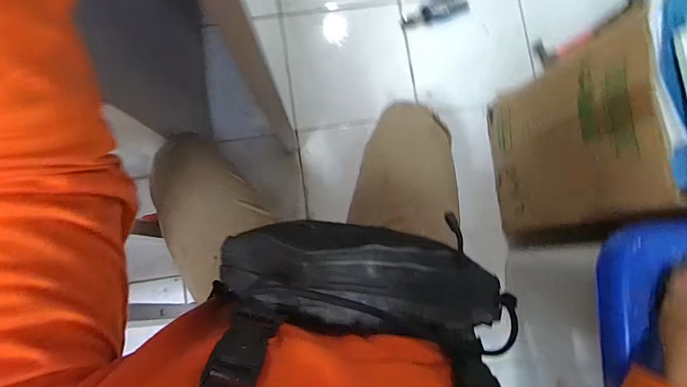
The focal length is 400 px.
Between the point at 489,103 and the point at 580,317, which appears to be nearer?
the point at 580,317

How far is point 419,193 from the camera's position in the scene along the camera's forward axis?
2.138 ft

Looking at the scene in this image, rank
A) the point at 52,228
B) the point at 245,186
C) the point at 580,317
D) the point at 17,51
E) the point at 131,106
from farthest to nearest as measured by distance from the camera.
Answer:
the point at 580,317, the point at 245,186, the point at 131,106, the point at 52,228, the point at 17,51

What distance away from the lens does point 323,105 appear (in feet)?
3.201

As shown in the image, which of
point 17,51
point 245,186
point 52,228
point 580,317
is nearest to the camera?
point 17,51

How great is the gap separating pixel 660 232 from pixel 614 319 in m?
0.122

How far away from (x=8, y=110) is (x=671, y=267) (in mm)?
637

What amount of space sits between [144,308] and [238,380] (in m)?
0.641

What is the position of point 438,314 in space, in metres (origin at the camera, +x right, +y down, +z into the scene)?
(0.077, 0.098, 0.327)

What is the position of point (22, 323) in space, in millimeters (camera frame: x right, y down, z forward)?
(-170, 69, 212)

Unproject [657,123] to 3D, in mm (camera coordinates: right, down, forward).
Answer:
(385, -86, 494)

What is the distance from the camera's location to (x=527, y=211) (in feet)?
2.654

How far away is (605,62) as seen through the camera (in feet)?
1.877

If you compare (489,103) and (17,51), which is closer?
(17,51)

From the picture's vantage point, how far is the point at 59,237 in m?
0.240

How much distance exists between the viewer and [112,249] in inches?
11.03

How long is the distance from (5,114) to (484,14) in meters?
1.013

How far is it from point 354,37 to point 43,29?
2.814ft

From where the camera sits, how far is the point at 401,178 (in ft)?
2.205

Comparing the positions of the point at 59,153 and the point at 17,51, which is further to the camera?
the point at 59,153

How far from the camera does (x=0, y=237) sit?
0.746ft

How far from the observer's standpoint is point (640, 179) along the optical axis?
52.0 centimetres

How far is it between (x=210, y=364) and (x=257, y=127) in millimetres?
757
